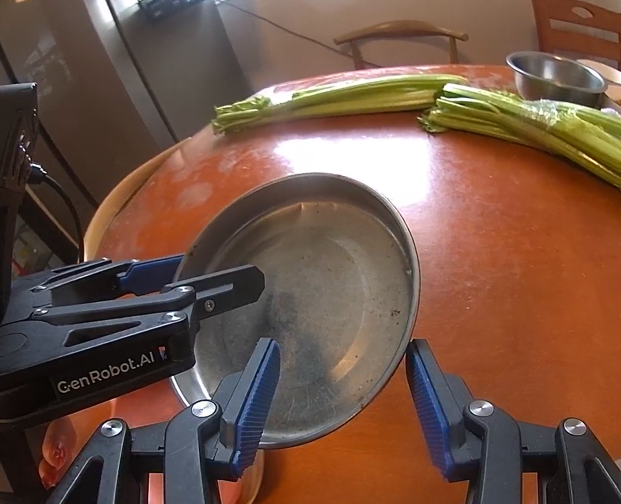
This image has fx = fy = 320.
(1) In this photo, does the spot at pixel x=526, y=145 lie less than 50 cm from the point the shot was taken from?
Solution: yes
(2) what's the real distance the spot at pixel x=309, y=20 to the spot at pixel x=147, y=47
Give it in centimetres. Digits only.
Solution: 63.9
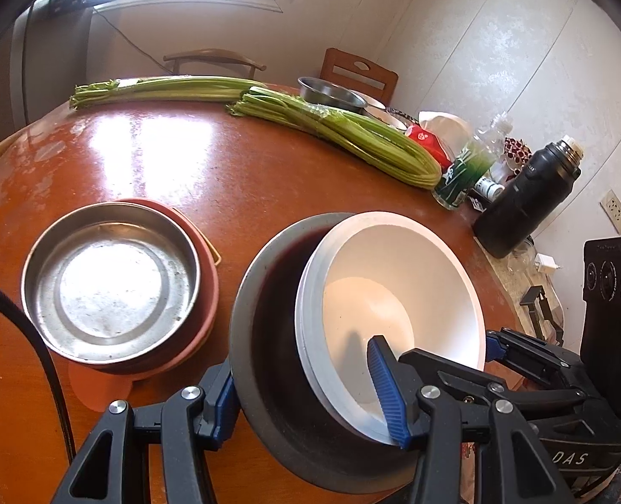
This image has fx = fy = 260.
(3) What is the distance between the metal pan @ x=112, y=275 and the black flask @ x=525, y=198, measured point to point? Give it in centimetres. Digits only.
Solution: 57.2
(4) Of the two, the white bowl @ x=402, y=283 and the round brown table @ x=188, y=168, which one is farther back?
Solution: round brown table
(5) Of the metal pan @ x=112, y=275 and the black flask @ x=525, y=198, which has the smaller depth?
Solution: metal pan
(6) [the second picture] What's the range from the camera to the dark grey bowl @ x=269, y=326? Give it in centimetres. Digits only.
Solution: 10.2
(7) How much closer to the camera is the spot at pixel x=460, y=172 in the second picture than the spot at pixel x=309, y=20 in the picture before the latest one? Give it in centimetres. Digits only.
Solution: 61.2
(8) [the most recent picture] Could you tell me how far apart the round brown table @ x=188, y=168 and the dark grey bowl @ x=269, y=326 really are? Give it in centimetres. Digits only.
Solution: 26.1
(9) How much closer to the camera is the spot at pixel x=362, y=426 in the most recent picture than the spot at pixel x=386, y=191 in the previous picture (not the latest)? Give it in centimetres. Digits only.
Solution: 25.5
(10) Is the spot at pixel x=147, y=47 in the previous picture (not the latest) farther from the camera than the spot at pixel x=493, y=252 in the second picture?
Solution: yes
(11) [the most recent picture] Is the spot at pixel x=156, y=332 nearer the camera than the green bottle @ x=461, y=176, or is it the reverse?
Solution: spot at pixel x=156, y=332
